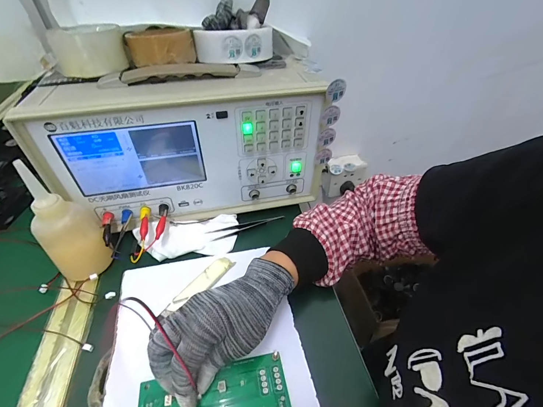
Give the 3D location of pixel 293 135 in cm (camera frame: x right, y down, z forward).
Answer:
(3.0, -9.1, 36.6)

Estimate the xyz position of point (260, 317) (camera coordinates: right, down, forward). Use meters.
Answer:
(-0.011, 0.107, 0.258)

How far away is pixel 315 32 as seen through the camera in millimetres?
416

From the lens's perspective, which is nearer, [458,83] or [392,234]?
[392,234]

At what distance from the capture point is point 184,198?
1.291 feet

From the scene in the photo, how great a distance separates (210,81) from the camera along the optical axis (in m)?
0.339

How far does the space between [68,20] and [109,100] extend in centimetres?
17.6

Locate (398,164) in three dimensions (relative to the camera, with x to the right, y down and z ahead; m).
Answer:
(0.320, -0.100, 0.696)

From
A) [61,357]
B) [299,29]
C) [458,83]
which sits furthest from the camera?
[458,83]

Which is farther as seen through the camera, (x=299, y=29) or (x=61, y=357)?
(x=299, y=29)

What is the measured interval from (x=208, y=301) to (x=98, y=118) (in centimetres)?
22.8

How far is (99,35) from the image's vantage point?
0.318m

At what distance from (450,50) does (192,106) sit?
418 millimetres

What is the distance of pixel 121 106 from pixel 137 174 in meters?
0.090

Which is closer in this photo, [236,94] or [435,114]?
[236,94]

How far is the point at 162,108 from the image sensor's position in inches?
11.84

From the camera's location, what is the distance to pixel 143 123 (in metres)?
0.311

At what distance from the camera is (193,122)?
12.66 inches

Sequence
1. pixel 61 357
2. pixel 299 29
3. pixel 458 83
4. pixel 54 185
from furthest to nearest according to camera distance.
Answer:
pixel 458 83 > pixel 299 29 > pixel 54 185 > pixel 61 357

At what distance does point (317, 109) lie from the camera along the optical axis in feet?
1.118

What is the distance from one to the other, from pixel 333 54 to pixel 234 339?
1.425 ft

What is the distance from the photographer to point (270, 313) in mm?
270

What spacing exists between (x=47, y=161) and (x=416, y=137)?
0.682 metres
